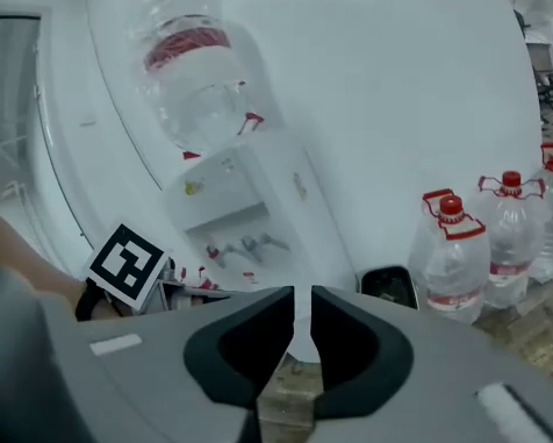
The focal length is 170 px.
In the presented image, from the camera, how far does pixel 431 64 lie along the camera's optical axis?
26.7 cm

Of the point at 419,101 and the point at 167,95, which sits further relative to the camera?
the point at 419,101

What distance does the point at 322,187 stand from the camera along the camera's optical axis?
0.551 metres

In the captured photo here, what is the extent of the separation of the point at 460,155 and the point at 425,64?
1.046ft

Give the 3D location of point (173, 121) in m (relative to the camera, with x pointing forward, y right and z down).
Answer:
(0.332, -0.234, -0.210)

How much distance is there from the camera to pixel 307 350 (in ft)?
2.049

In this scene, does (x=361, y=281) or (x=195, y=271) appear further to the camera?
(x=195, y=271)

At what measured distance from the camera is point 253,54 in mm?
396

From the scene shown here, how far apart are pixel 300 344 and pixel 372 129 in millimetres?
797

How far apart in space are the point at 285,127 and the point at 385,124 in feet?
0.998

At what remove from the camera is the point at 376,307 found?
0.243 feet

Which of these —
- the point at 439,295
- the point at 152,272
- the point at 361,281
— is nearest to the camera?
the point at 152,272

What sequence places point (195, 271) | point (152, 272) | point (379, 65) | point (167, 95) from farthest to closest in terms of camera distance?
point (195, 271) > point (379, 65) > point (167, 95) > point (152, 272)

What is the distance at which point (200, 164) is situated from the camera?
29.0 centimetres

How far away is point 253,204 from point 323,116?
35.5 centimetres

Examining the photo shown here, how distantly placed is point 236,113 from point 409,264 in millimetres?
774

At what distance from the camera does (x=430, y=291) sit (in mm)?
414

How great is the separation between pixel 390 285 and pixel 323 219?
0.431 m

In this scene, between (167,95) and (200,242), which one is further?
(200,242)

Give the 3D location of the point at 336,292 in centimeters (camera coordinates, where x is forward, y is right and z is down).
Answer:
(9.5, 3.3, 4.2)

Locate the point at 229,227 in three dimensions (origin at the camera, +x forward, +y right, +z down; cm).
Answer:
(38.1, -10.1, 1.3)

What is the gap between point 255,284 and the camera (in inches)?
18.68

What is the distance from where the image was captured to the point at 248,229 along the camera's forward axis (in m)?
0.372
